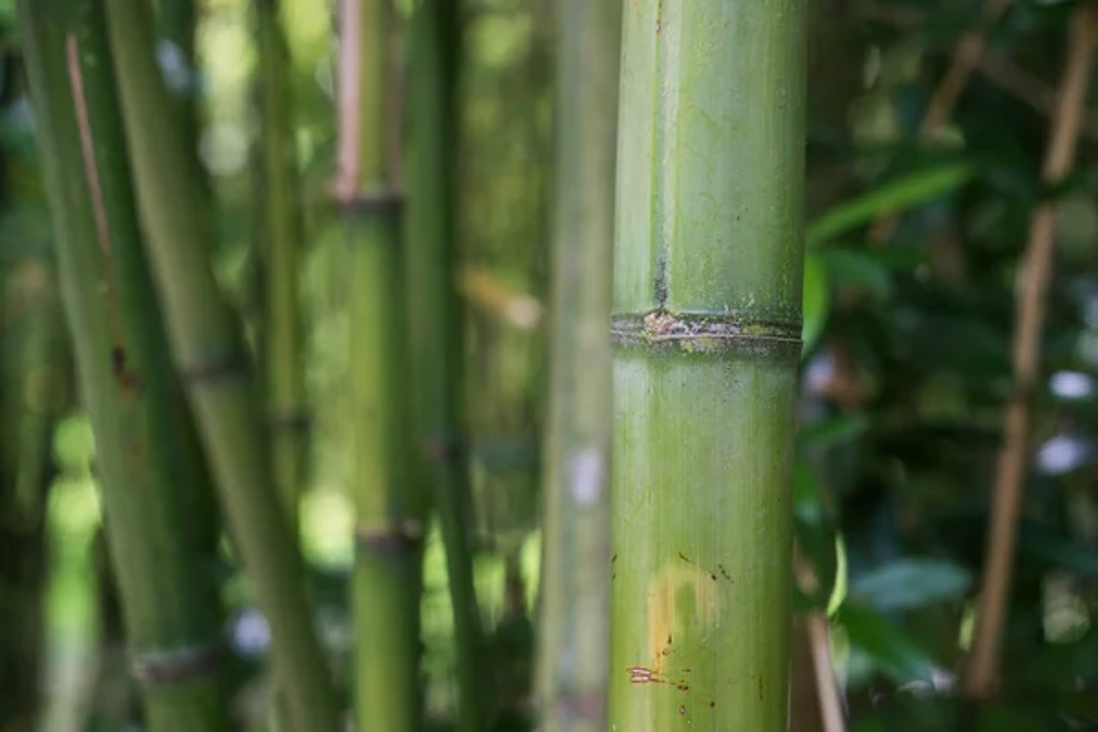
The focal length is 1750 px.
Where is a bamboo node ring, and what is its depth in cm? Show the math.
Location: (174, 665)
Edge pixels: (130, 672), (220, 657)
Apparent size = √((220 - 130)² + (672 - 657)²) = 91 px
Physical size ≈ 6.5 cm
Depth = focal length · physical size / apparent size = 1750 · 6.5 / 91 = 125.0 cm
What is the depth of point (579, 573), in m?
1.28
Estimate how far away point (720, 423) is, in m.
0.94
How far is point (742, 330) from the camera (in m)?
0.93
